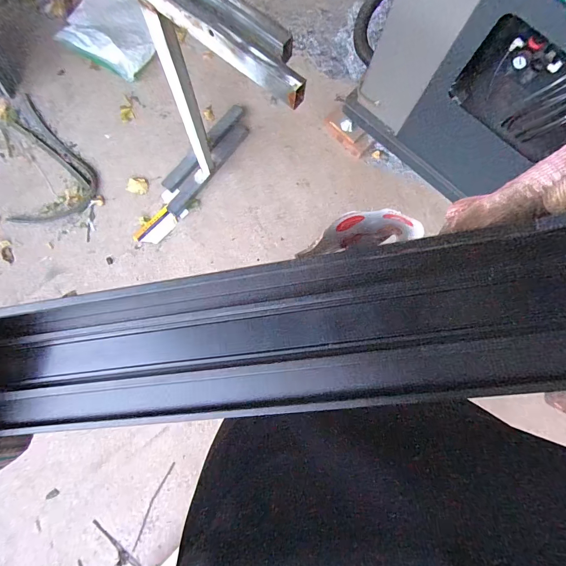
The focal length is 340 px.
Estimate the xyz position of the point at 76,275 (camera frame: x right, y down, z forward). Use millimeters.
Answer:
(-898, -32, 1478)

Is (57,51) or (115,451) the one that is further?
(57,51)

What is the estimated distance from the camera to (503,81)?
1010 mm

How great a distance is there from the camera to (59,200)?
1.50 m

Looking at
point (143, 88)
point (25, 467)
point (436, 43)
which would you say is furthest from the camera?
point (143, 88)

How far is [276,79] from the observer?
0.69 metres

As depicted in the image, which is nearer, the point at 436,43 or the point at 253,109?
the point at 436,43

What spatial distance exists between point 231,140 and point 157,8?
2.674ft

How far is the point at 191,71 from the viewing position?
1.43m

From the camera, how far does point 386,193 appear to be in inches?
63.60

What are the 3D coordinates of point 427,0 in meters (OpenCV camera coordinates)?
(0.393, -0.773, 0.941)

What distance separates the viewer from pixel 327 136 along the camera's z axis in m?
1.62

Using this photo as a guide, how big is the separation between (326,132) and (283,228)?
0.54 meters

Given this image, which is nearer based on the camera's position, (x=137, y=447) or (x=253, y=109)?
(x=137, y=447)

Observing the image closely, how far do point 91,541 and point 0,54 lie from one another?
83.58 inches

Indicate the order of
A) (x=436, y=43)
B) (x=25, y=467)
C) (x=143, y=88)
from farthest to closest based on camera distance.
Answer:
(x=143, y=88), (x=25, y=467), (x=436, y=43)

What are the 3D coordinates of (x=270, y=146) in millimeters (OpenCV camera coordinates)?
(-58, -637, 1593)

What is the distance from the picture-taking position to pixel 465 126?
3.631ft

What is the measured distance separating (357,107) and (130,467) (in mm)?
1728

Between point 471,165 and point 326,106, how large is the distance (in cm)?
78.6

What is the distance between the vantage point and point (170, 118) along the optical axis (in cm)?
158.4

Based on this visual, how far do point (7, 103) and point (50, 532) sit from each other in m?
1.90

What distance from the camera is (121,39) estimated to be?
1.59 metres
